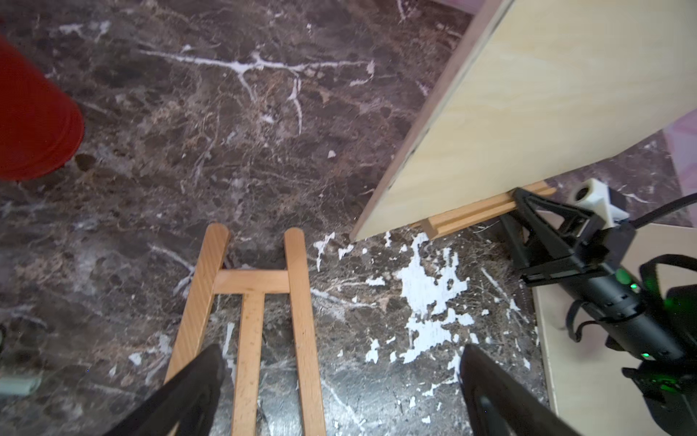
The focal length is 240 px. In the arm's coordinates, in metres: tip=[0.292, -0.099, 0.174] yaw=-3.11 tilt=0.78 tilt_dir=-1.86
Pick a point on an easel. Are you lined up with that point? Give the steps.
Easel: pixel (214, 280)
Where the gripper would land, going straight down: (297, 316)
Offset right in the picture ~ -0.071 m
Offset up in the picture ~ 0.030 m
Picture right, in the arm's axes = (cos(yaw), sin(yaw)) = (cos(-3.11), sin(-3.11)) = (-1.000, -0.032)
Picture up, in the arm's axes = (-sin(yaw), cos(yaw)) = (0.032, -1.000)
Move = offset right * picture right + offset up * picture up = -0.071 * (-1.000, -0.032) + 0.030 * (0.032, -1.000) = (0.072, -0.028) m
Goal = tip + move = (0.292, -0.099) + (0.072, -0.028) = (0.364, -0.127) m
Length of the move = sqrt(0.072**2 + (-0.028)**2) = 0.077 m
Lined up (within 0.02 m)? 0.077 >= 0.02, so no
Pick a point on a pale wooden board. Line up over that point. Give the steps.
Pale wooden board: pixel (579, 77)
Where the gripper would land, going straight down: (297, 316)
Offset right in the picture ~ 0.151 m
Offset up in the picture ~ 0.141 m
Picture right, in the arm's axes = (cos(yaw), sin(yaw)) = (cos(-3.11), sin(-3.11)) = (-1.000, -0.032)
Picture up, in the arm's axes = (-sin(yaw), cos(yaw)) = (0.032, -1.000)
Move = offset right * picture right + offset up * picture up = 0.151 * (-1.000, -0.032) + 0.141 * (0.032, -1.000) = (-0.146, -0.146) m
Goal = tip + move = (0.292, -0.099) + (-0.146, -0.146) = (0.146, -0.245) m
Length of the move = sqrt((-0.146)**2 + (-0.146)**2) = 0.206 m
Lined up before moving (within 0.02 m)? 0.206 >= 0.02, so no
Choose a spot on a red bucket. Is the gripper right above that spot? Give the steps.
Red bucket: pixel (52, 121)
Where the gripper would land, going straight down: (297, 316)
Offset right in the picture ~ -0.206 m
Offset up in the picture ~ 0.149 m
Picture right, in the arm's axes = (cos(yaw), sin(yaw)) = (cos(-3.11), sin(-3.11)) = (-1.000, -0.032)
Picture up, in the arm's axes = (-sin(yaw), cos(yaw)) = (0.032, -1.000)
Move = offset right * picture right + offset up * picture up = -0.206 * (-1.000, -0.032) + 0.149 * (0.032, -1.000) = (0.211, -0.142) m
Goal = tip + move = (0.292, -0.099) + (0.211, -0.142) = (0.503, -0.241) m
Length of the move = sqrt(0.211**2 + (-0.142)**2) = 0.254 m
Lined up (within 0.02 m)? 0.254 >= 0.02, so no
